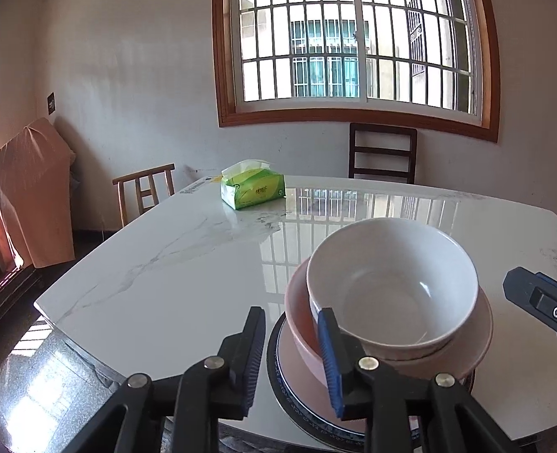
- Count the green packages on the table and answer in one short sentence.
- There is one green package on the table.
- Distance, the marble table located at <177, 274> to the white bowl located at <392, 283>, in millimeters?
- ~302 millimeters
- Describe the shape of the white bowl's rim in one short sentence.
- The white bowl's rim is round.
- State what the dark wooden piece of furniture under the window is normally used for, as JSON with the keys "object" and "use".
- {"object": "chair", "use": "sitting"}
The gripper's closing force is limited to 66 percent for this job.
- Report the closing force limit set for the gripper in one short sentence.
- The gripper's closing force is limited to 66 percent.
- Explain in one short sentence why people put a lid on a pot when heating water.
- A lid keeps heat in, so the water boils sooner.
